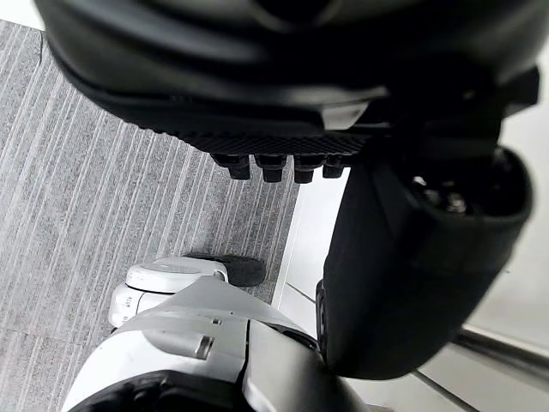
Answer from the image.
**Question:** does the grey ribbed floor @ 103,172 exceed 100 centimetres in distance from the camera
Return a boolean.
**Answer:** false

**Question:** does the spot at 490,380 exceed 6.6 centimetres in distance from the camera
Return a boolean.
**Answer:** true

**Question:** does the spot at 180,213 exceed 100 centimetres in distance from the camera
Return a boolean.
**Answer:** false

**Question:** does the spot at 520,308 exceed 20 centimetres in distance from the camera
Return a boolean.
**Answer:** false

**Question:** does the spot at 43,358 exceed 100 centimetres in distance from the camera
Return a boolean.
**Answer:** false

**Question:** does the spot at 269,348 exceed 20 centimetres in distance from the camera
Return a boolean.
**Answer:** false

